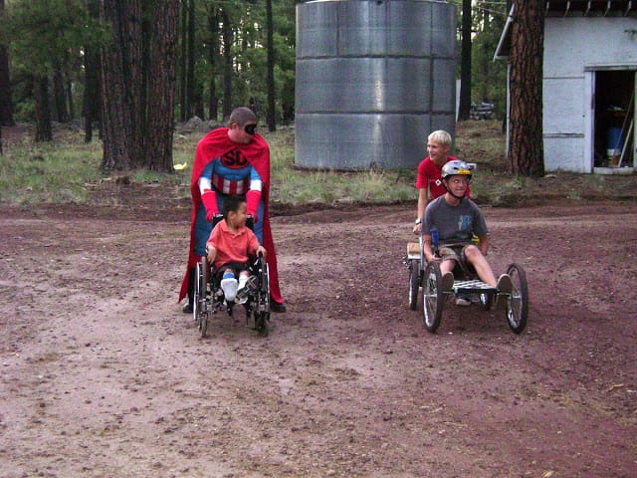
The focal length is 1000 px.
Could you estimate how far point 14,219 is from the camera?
15.6 m

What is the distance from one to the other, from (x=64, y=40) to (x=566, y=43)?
11.2 m

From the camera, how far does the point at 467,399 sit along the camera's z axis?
255 inches

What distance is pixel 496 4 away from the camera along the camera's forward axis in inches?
2125

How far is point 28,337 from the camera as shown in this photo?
26.3 feet

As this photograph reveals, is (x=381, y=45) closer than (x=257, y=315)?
No

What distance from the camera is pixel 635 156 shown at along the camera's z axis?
21.5m

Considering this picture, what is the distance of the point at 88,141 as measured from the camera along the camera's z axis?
120 feet

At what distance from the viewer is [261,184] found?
8453 mm

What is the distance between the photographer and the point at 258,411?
6.18 m

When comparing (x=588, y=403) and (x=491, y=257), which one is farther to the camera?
(x=491, y=257)

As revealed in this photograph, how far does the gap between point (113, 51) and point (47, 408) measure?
17.3m

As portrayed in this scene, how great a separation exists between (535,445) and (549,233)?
23.8ft

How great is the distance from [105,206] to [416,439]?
1251cm

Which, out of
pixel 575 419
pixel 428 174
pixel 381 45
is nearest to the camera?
pixel 575 419

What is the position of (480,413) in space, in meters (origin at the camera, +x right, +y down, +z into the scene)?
(1.01, 1.09, 6.22)

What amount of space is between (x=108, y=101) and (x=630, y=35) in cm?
1153

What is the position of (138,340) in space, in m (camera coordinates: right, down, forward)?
(-1.43, 0.80, 7.95)

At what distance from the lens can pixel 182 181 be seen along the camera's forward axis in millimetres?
20781

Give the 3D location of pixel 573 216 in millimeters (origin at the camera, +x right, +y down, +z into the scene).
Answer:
(3839, -337, 15055)

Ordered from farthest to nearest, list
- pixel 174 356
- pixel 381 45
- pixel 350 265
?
1. pixel 381 45
2. pixel 350 265
3. pixel 174 356

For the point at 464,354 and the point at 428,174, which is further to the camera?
the point at 428,174

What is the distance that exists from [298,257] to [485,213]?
5.20 m
